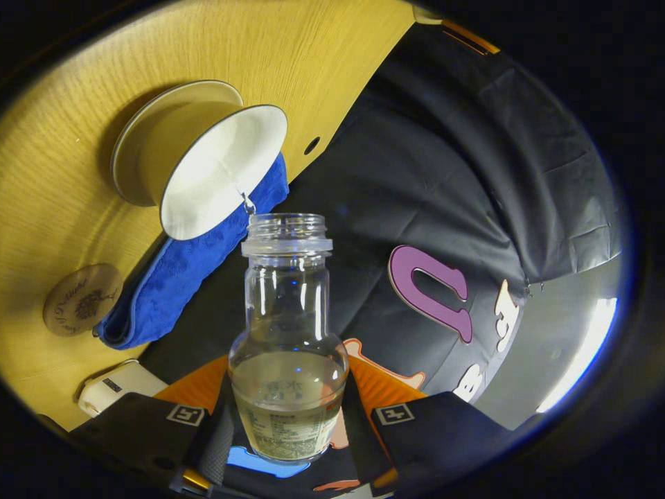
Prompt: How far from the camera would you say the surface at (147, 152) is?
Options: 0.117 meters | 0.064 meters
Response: 0.064 meters

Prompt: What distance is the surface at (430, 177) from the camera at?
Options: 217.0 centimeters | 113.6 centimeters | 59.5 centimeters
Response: 59.5 centimeters

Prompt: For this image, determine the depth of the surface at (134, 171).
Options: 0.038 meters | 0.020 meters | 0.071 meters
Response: 0.071 meters

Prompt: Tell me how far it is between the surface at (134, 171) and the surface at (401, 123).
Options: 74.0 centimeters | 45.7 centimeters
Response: 74.0 centimeters

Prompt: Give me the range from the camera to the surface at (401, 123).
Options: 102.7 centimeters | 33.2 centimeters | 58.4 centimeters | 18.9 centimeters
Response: 58.4 centimeters

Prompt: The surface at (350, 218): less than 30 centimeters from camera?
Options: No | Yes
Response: No

